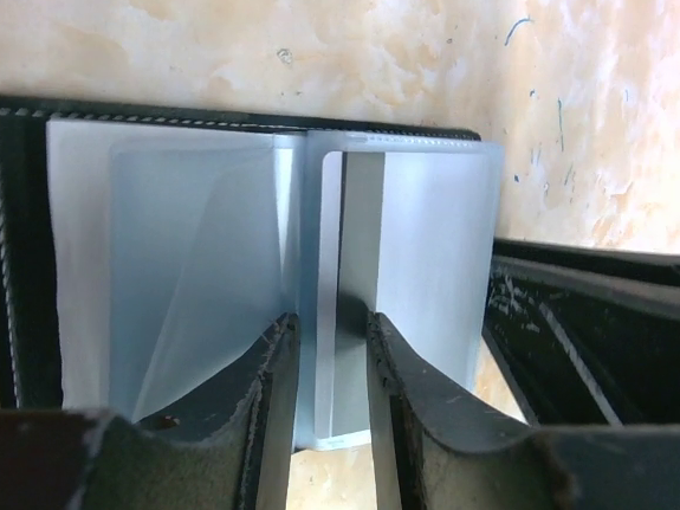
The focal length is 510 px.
Which is at less depth: the point at column 598, row 141 or the point at column 549, row 393? Depth-wise, of the point at column 598, row 141 and the point at column 549, row 393, the nearer is the point at column 549, row 393.
Going by depth from the camera, is the point at column 572, row 357 the nearer one relative to the point at column 225, row 97? True or false? False.
Give the depth of the point at column 190, row 84 relative to the camera. [centimeters] From the viewpoint of this photo, the point at column 190, row 84 is 12.2 cm away.
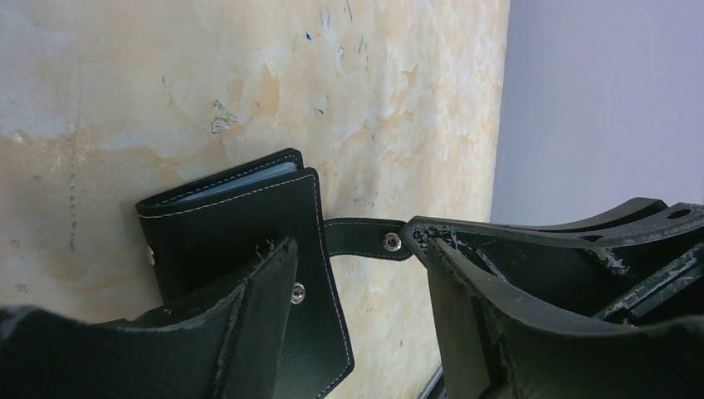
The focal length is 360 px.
Which is at less depth: the point at column 667, row 233 or the point at column 493, row 306? Depth-wise, of the point at column 667, row 233 and the point at column 493, row 306, the nearer is the point at column 493, row 306.
Going by depth from the camera, is the point at column 545, row 111 the nearer one relative to the point at column 325, row 63? True or false? False.
Give the depth of the point at column 174, row 366 relative to the camera. [centimeters] From the viewpoint of this photo, the point at column 174, row 366 is 5.3 cm away.
